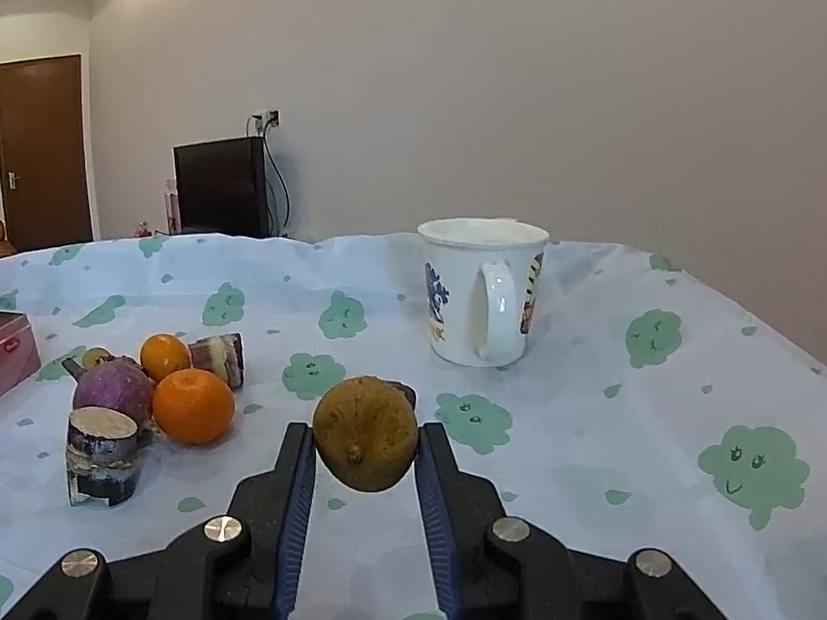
* **camera-to-purple fruit at column 112, row 388 distance (cm):** 23.6
* **greater camera distance (the small brownish fruit at column 365, row 442, the tangerine at column 194, row 417):** tangerine
* **gripper opening for the small brownish fruit at column 365, row 442 (cm):** 2.6
